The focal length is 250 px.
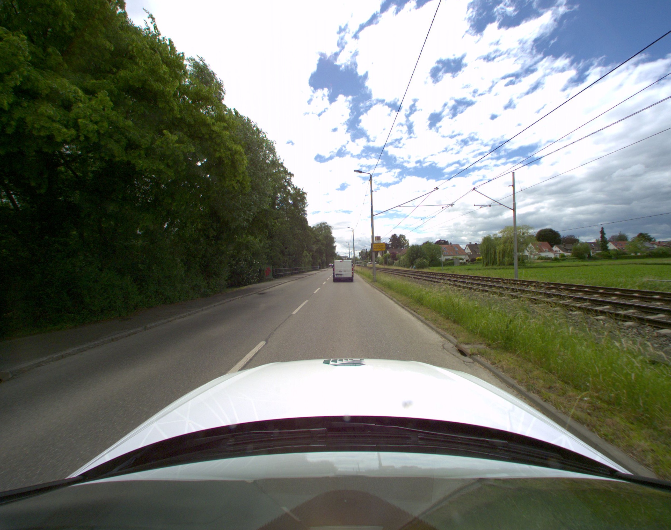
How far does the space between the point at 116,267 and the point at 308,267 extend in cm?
4732

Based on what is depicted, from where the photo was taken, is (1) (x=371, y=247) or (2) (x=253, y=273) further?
(2) (x=253, y=273)

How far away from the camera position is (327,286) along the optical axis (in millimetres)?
18119

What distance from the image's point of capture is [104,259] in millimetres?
9626

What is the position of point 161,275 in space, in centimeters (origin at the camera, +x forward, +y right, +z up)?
(1068, -761, -51)

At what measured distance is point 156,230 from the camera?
32.9 feet

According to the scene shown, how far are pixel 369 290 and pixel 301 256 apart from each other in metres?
34.7

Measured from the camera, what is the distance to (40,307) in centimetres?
769

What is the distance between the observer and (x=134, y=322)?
754 centimetres

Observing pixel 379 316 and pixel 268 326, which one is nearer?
pixel 268 326

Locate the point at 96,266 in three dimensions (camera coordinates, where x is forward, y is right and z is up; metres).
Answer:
(8.06, -7.84, -0.10)

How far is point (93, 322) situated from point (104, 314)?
489 mm

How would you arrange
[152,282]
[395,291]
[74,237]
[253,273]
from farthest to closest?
[253,273] > [395,291] > [152,282] > [74,237]

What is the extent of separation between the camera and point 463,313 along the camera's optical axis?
18.7ft

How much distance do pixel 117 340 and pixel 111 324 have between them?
2191 millimetres

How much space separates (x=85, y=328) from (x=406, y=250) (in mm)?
72222

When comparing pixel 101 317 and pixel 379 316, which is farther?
pixel 101 317

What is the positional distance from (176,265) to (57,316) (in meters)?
4.78

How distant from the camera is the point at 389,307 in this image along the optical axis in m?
8.75

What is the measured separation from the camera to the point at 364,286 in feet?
55.6

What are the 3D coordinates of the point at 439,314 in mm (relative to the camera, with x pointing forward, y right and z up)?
(6724, 2651, -1342)

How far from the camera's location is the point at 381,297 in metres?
11.2

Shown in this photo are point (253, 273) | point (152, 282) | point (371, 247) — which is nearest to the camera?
point (152, 282)
